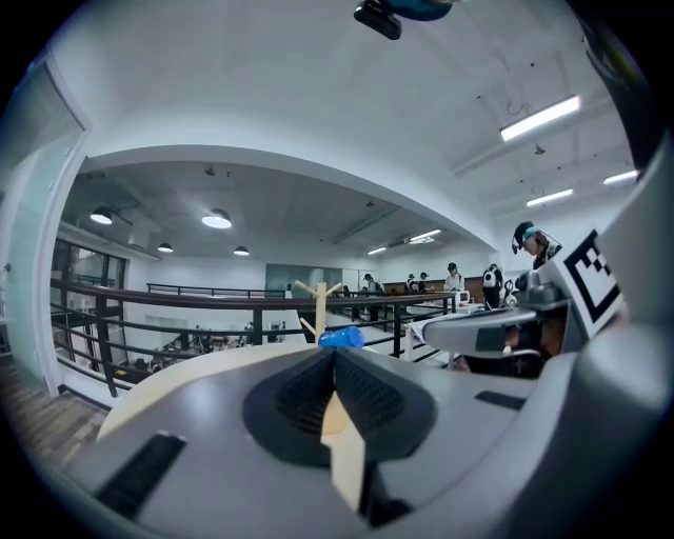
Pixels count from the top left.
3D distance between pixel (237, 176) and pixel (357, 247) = 5.2 m
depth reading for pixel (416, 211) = 2.0 m
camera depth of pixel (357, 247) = 6.8 m
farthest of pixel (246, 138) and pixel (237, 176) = pixel (237, 176)
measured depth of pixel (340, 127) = 1.4 m
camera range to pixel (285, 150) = 1.1 m
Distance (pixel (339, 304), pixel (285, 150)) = 1.4 m
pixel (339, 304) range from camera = 1.2 m
